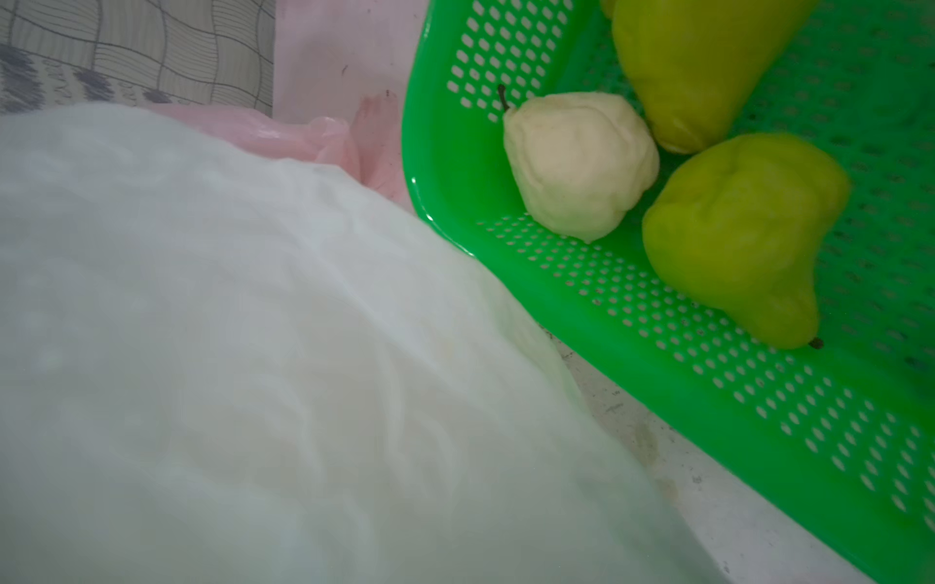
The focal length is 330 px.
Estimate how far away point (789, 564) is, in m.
0.17
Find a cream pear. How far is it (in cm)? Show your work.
Location: (577, 163)
Endpoints: (559, 94), (612, 230)
Apparent size = sqrt((612 - 559)**2 + (230 - 94)**2) = 146 px
Physical size ~ 7.2 cm
Distance = focal length * physical size / apparent size = 330 * 7.2 / 146 = 16.3 cm
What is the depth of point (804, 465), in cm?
10.0
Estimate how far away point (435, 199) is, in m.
0.18
